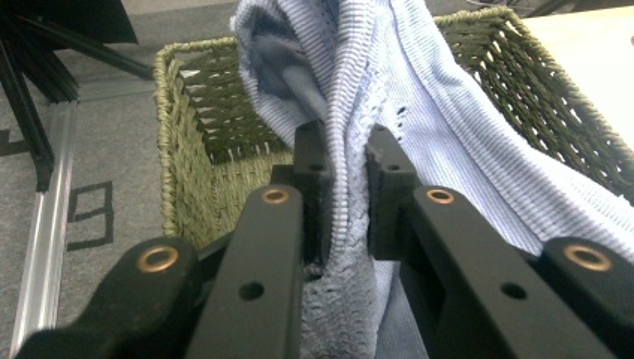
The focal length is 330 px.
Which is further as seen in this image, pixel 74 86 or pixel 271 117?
pixel 74 86

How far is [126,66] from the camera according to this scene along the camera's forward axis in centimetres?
109.0

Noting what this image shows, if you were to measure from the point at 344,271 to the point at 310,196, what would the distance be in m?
0.024

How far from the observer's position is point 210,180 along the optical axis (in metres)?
0.268

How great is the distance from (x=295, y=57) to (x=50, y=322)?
98.7 cm

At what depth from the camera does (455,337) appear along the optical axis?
0.062 meters

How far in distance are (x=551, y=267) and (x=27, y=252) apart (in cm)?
113.3

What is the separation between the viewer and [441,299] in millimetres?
73

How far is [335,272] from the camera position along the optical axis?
9.1 centimetres

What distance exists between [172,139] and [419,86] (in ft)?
0.433

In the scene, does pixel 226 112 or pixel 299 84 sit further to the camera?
pixel 226 112

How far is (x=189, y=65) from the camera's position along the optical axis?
0.701ft

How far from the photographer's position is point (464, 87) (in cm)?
15.2

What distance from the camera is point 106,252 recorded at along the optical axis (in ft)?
2.833

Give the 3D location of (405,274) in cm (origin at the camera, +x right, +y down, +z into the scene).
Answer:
(2.4, 2.5, 8.6)

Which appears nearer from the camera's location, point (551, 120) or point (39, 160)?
point (551, 120)

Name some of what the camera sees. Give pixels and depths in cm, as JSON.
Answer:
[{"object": "garment", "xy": [347, 172], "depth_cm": 9.7}]

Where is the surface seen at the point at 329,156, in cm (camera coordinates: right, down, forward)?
(0.4, -0.7, 9.6)
